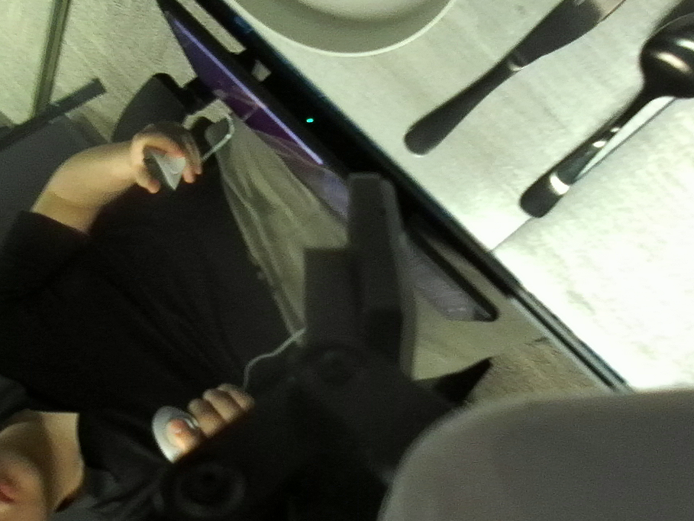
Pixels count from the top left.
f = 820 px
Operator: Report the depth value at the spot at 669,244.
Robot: It's 508 millimeters away.
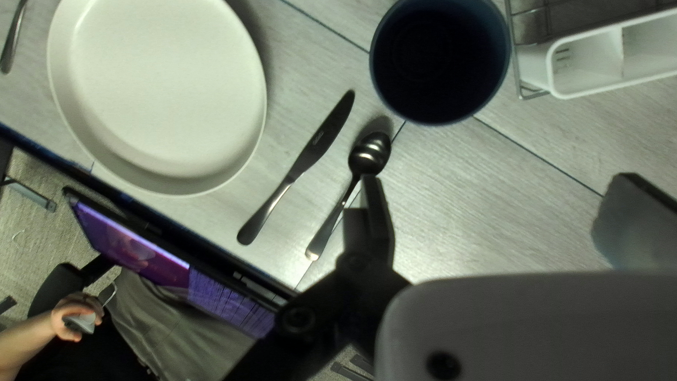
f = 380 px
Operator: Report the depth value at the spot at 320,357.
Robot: It's 102 millimeters away.
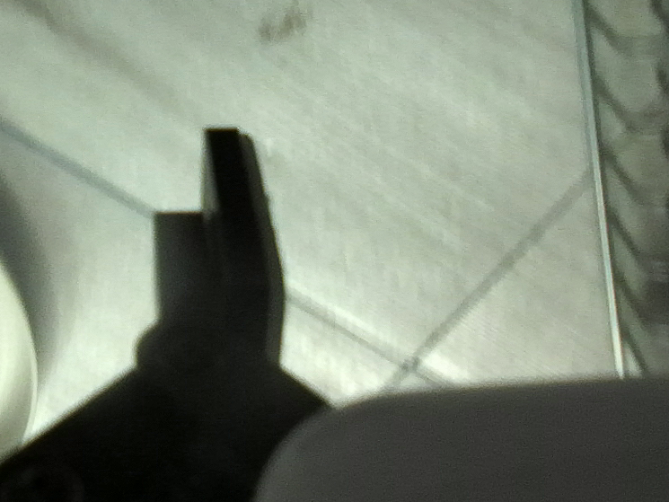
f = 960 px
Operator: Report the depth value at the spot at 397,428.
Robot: It's 86 millimeters away.
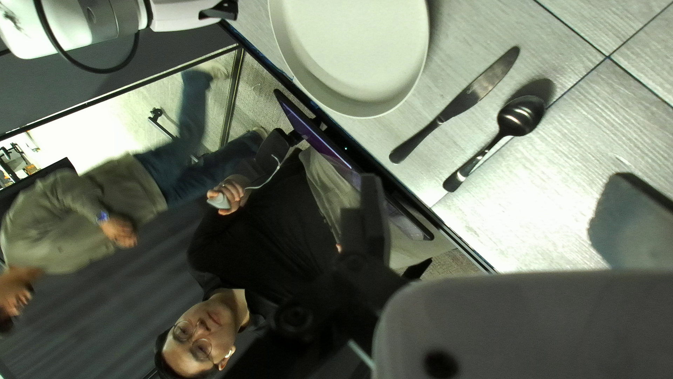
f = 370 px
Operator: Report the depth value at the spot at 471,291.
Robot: It's 81 millimeters away.
